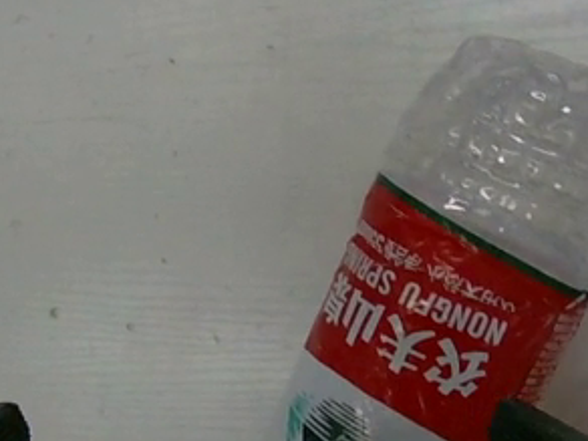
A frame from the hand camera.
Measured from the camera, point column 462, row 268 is 7.0 inches away.
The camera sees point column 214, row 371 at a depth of 10.5 inches.
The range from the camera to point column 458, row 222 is 7.1 inches.
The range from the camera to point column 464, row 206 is 7.1 inches.
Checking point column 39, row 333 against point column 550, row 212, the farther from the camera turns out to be point column 39, row 333.
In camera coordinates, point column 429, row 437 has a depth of 7.3 inches.
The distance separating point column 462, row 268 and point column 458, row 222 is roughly 0.4 inches.
